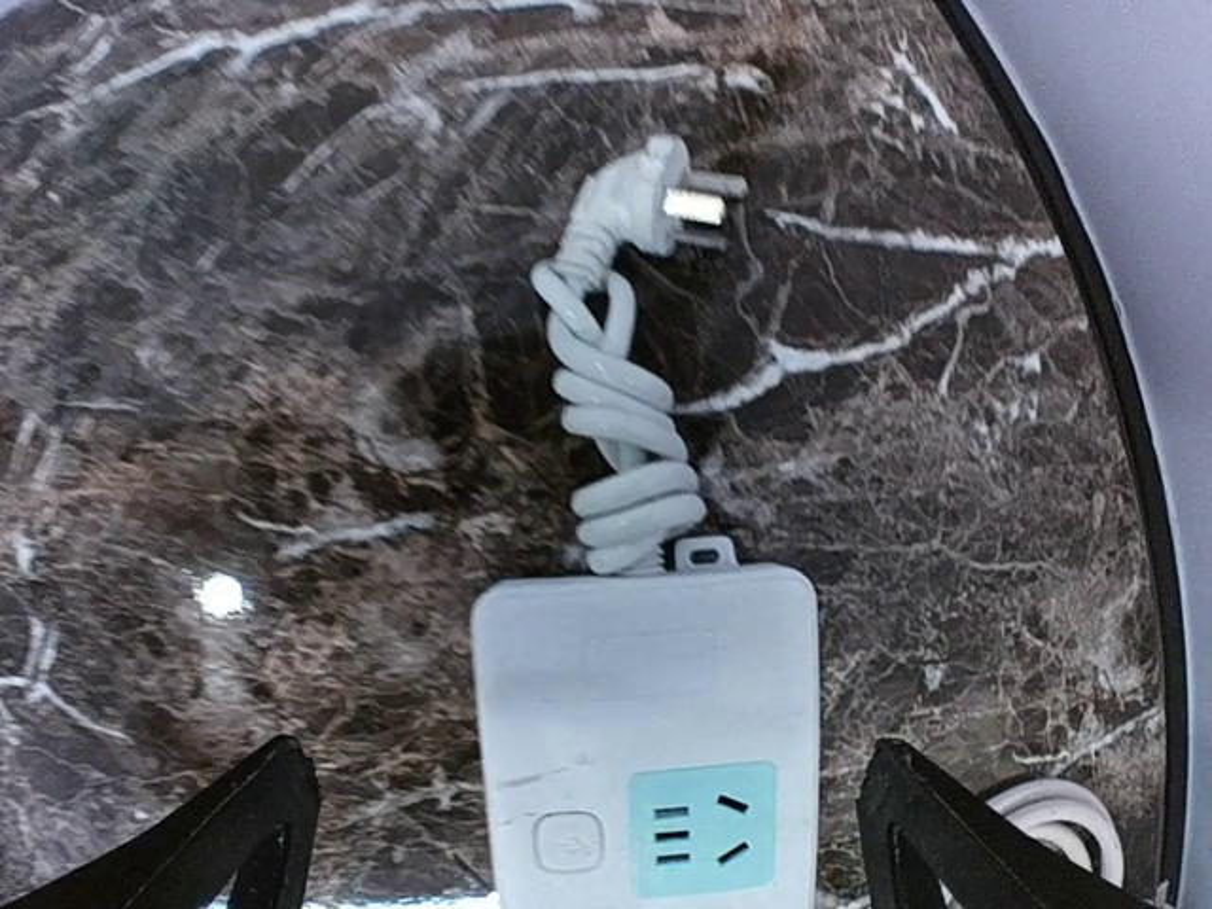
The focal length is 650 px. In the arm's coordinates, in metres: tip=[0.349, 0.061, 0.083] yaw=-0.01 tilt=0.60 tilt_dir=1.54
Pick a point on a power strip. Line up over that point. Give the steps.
Power strip: pixel (650, 720)
Spot straight below the gripper: (588, 721)
Gap right in the image ~ 0.014 m
Gap up in the image ~ 0.000 m
Image right, in the arm's axes = (cos(yaw), sin(yaw)) = (cos(-0.01), sin(-0.01)) = (1.000, -0.010)
Image up, in the arm's axes = (-sin(yaw), cos(yaw)) = (0.010, 1.000)
Move = gap right * image right + gap up * image up = 0.014 * (1.000, -0.010) + 0.000 * (0.010, 1.000) = (0.014, 0.000) m
New position = tip + move = (0.349, 0.061) + (0.014, 0.000) = (0.363, 0.061) m
Distance to move = sqrt(0.014**2 + 0.000**2) = 0.014 m
Lined up to begin with (within 0.02 m)? 0.014 < 0.02, so yes
